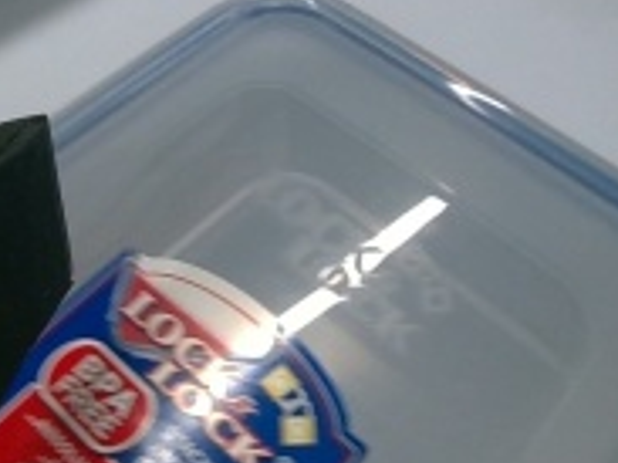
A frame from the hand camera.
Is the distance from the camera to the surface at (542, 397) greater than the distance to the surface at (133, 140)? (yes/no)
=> no
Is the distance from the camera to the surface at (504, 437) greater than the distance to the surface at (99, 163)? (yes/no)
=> no
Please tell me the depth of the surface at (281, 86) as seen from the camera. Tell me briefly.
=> Estimated at 9.4 inches.
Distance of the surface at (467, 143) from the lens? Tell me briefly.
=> Around 9.1 inches.
